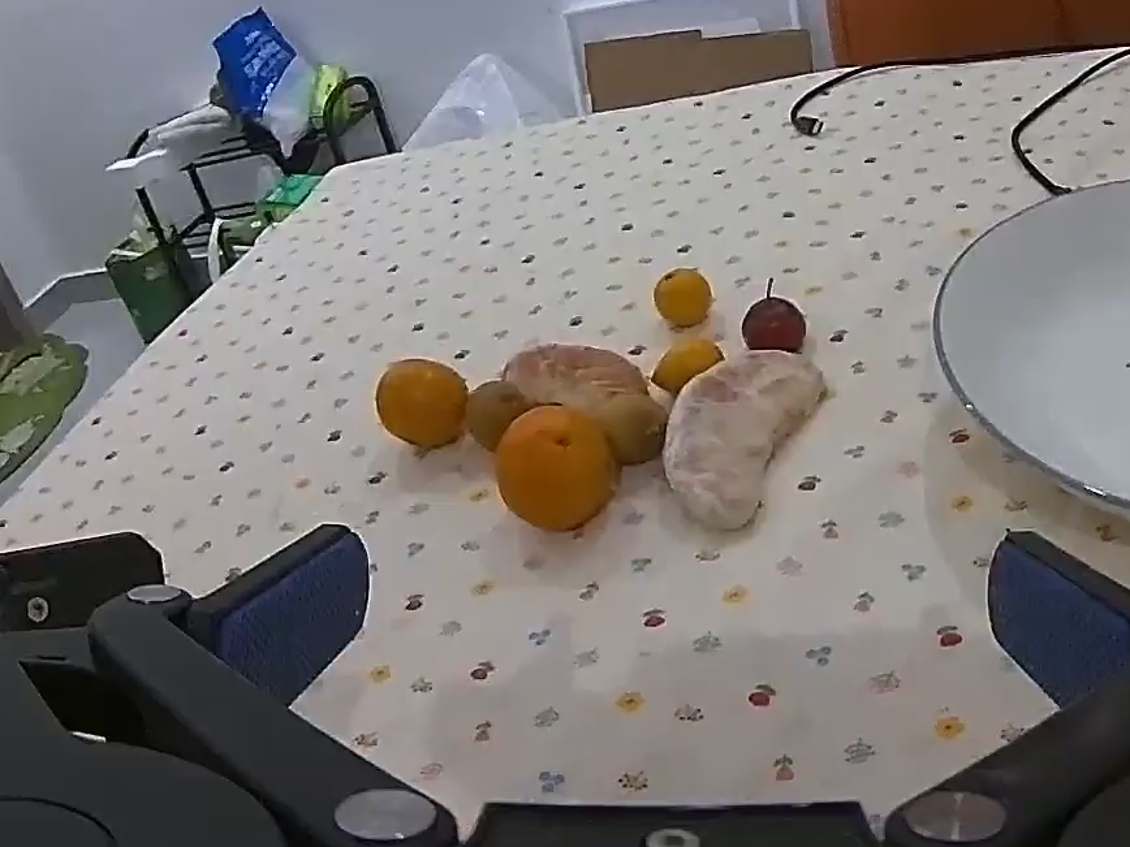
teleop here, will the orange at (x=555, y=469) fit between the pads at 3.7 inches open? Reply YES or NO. YES
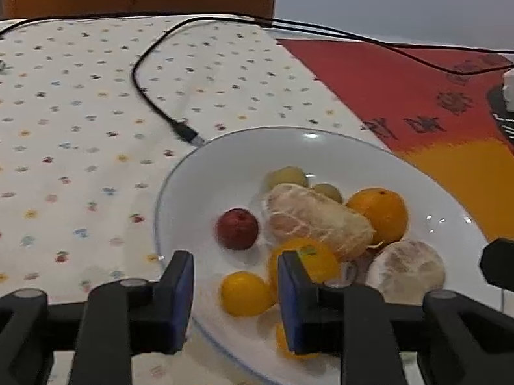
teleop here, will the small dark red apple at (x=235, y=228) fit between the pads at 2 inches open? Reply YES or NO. YES
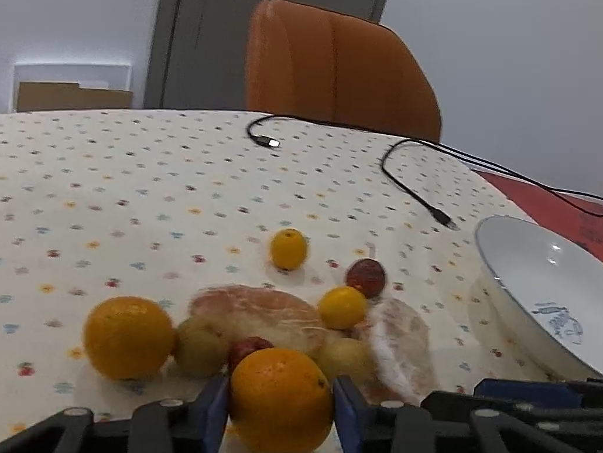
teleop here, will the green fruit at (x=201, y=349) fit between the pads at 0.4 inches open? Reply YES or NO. NO
